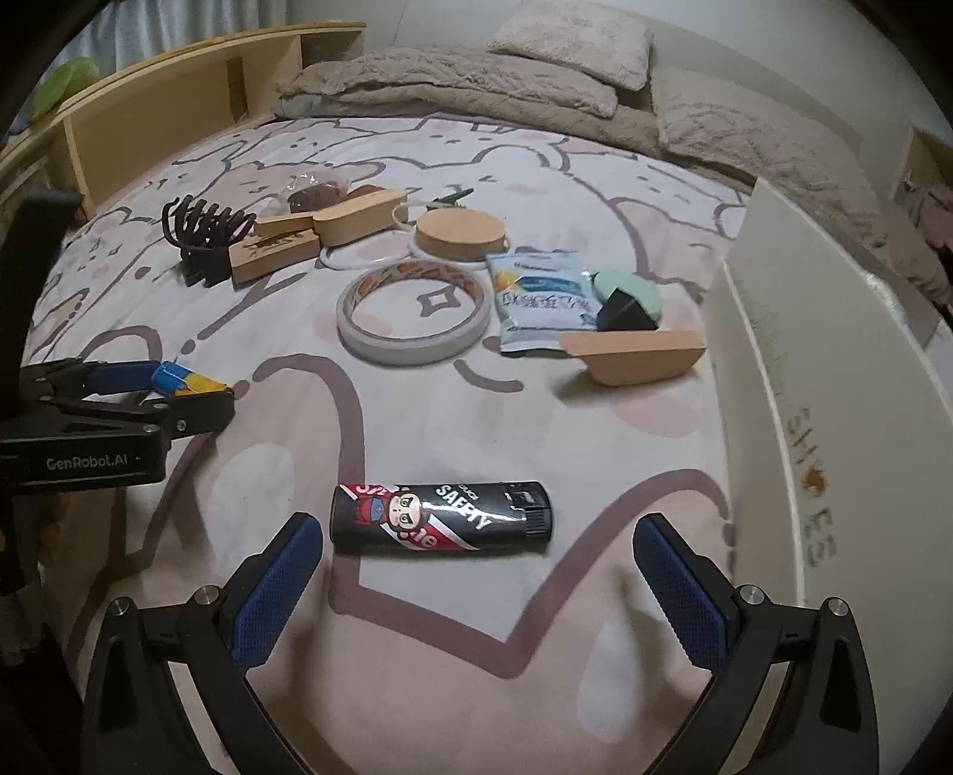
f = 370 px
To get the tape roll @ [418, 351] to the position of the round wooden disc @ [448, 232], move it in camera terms 1 cm to the right, 10 cm up and 6 cm forward.
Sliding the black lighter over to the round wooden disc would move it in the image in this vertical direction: up.
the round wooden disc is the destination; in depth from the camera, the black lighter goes farther
